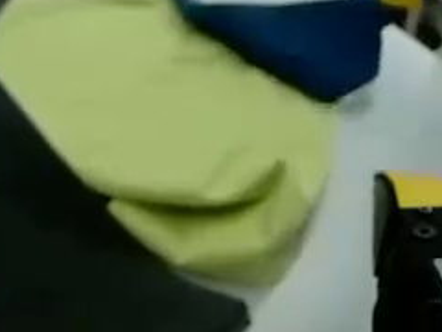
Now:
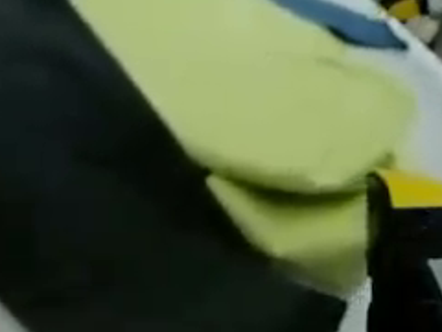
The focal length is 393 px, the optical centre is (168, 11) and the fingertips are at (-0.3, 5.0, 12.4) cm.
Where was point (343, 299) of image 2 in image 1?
[242, 298]
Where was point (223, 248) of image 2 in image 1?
[133, 261]
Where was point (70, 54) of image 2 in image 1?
out of view
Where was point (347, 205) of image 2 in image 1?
[245, 213]
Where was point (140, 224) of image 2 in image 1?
[51, 246]
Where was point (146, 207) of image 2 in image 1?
[54, 232]
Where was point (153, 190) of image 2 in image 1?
[60, 218]
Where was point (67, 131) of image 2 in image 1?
out of view
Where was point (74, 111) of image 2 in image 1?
out of view
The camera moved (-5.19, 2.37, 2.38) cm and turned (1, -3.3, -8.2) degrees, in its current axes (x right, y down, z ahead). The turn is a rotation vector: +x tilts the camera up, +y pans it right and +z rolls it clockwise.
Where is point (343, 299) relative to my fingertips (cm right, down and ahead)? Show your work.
In image 1: (242, 298)
Lens distortion: too large to triangulate
Depth: about 12.0 cm
Right of the camera: about 7.4 cm
Down from the camera: about 12.1 cm
Offset = (right, down, depth) - fingertips = (7.4, 12.1, 12.0) - (-0.3, 5.0, 12.4) = (7.7, 7.1, -0.4) cm
Is that point where the fingertips would close? no
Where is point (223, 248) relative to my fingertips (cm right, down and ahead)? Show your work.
In image 1: (133, 261)
Lens distortion: too large to triangulate
Depth: about 13.9 cm
Right of the camera: about 2.3 cm
Down from the camera: about 9.7 cm
Offset = (right, down, depth) - fingertips = (2.3, 9.7, 13.9) - (-0.3, 5.0, 12.4) = (2.6, 4.7, 1.5) cm
Is that point where the fingertips would close? no
